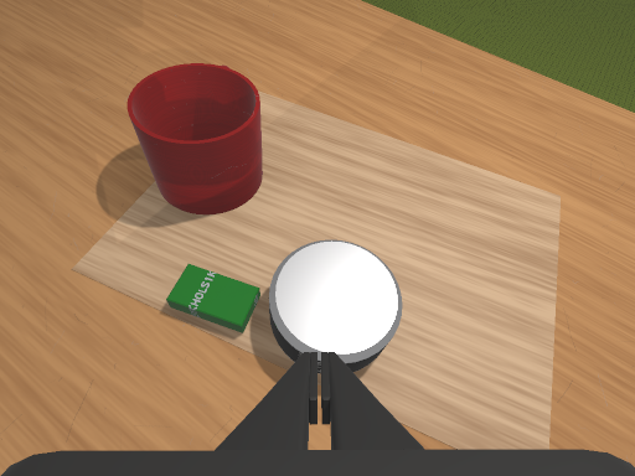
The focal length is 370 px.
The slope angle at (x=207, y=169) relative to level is 90°.
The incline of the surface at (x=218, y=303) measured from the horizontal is 0°.
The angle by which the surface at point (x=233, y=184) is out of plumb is 1°.
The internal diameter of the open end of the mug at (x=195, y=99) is 8.4cm.
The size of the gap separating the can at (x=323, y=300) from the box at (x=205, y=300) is 0.9cm.
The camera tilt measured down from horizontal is 56°.
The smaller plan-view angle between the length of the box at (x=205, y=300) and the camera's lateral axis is 18°.
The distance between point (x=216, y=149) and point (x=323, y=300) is 12.2cm.
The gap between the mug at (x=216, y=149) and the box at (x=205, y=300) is 5.3cm.
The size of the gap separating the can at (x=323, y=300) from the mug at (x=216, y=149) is 7.5cm.
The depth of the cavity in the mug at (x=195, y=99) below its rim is 7.3cm.
